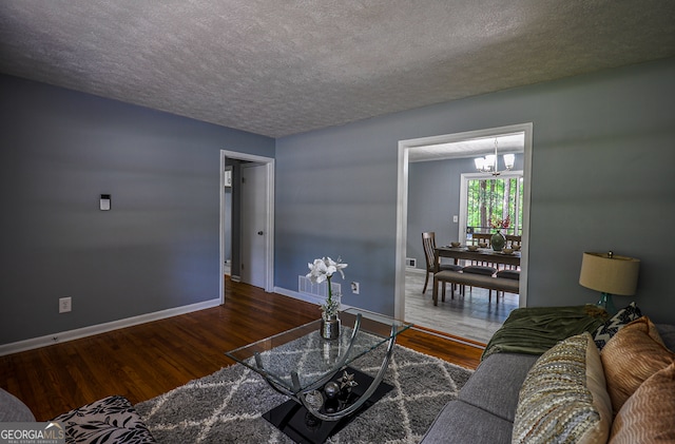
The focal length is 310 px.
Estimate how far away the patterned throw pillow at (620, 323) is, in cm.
157.5
